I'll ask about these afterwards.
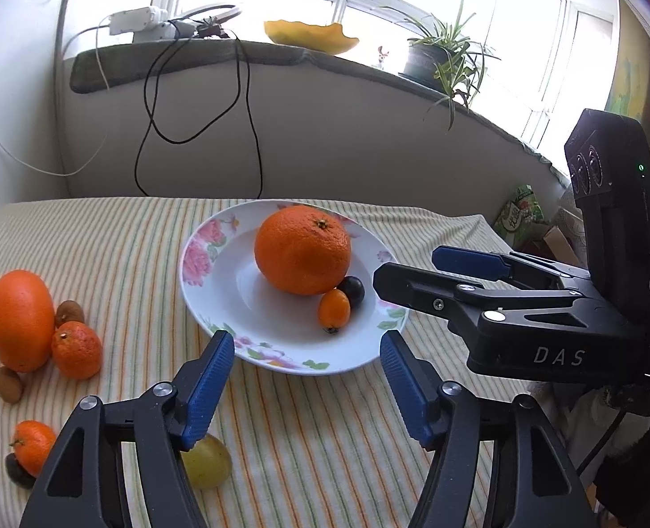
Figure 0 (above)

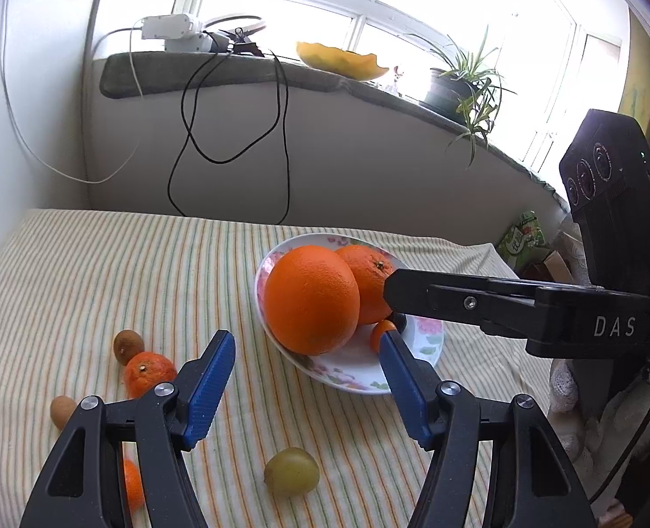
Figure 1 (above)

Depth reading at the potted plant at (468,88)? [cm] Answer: 41.6 centimeters
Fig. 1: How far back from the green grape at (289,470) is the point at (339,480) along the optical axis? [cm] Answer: 2.2 centimeters
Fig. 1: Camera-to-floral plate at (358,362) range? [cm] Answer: 21.6 centimeters
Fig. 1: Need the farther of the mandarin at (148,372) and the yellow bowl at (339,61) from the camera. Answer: the yellow bowl
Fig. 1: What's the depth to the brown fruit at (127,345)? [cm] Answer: 14.9 centimeters
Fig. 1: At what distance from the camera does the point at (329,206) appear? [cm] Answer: 57.6 centimeters
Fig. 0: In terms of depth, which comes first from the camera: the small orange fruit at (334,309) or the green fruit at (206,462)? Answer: the green fruit
